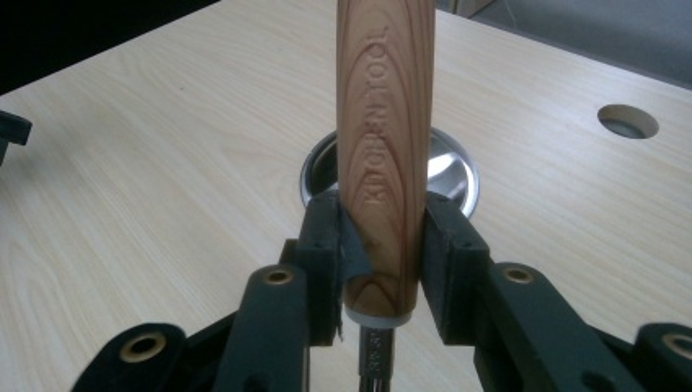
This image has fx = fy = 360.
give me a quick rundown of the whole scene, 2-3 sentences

A black gripper is holding a brown wooden handle engraved with KITCHEN TOOL, with a dark stem coming out of its lower end. Behind it, a shiny round metal object sits on a pale wood-grain table that has a round hole on the right. The upper left corner is dark, and there's a grey area at the upper right.

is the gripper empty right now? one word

No

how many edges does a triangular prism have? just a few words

Nine edges

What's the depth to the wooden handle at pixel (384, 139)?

8.1 centimetres

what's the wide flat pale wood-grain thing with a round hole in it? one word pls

Table

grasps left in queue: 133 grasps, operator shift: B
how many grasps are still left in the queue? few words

133 grasps

